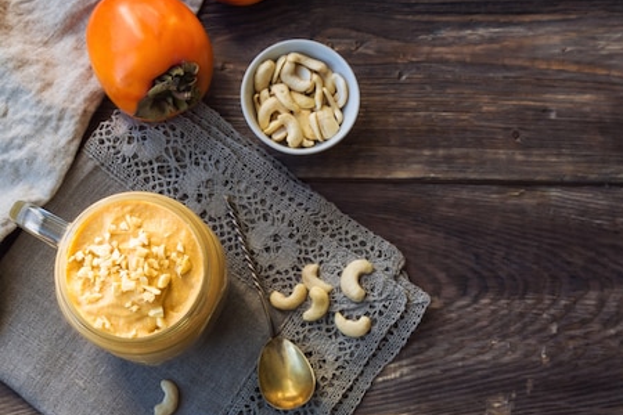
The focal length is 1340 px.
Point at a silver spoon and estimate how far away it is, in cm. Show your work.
Pixel: (278, 352)
Edge pixels: (226, 197), (295, 407)
Span in the image = sqrt((295 - 226)^2 + (407 - 197)^2) = 221 px
Real span ≈ 12.9 cm
Distance = focal length * real span / span in the image = 1340 * 12.9 / 221 = 78.2 cm
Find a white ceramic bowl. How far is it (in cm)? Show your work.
Pixel: (316, 54)
Edge pixels: (241, 89), (360, 96)
Span in the image = sqrt((360 - 241)^2 + (96 - 89)^2) = 119 px
Real span ≈ 7.0 cm
Distance = focal length * real span / span in the image = 1340 * 7.0 / 119 = 78.8 cm
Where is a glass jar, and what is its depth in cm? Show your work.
Pixel: (134, 273)
Edge pixels: (13, 209), (215, 317)
Span in the image = sqrt((215 - 13)^2 + (317 - 209)^2) = 229 px
Real span ≈ 12.4 cm
Distance = focal length * real span / span in the image = 1340 * 12.4 / 229 = 72.6 cm
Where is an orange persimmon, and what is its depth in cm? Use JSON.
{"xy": [148, 51], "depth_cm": 74.7}
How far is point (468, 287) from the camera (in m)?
0.81
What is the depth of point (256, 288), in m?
0.79
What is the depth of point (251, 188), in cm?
79.6
